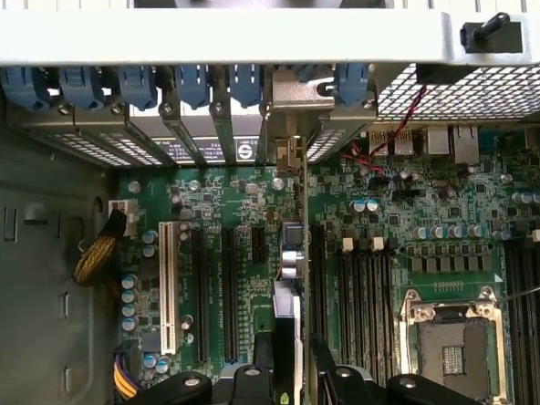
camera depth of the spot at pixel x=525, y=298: 26.3 cm.
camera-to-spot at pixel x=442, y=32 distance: 10.9 cm.
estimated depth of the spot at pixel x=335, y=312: 25.1 cm.
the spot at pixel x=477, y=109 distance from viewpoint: 21.2 cm.
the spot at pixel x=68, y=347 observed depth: 18.5 cm.
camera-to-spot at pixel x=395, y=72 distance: 14.5 cm.
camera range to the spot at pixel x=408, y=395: 8.7 cm.
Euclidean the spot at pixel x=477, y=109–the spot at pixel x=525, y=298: 15.0 cm.
